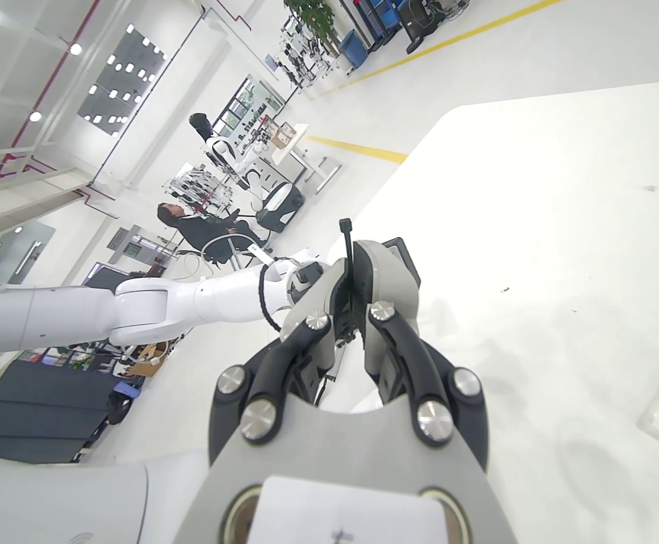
| pixel (464, 63) depth (feet) | 6.0 |
| sensor-to-pixel (213, 297) distance (feet) | 1.4 |
| pixel (210, 11) depth from viewpoint (feet) | 15.0 |
| camera-to-pixel (348, 52) distance (feet) | 13.1 |
| pixel (289, 161) distance from viewpoint (feet) | 11.6 |
| pixel (358, 15) or pixel (273, 496) in front | pixel (273, 496) |
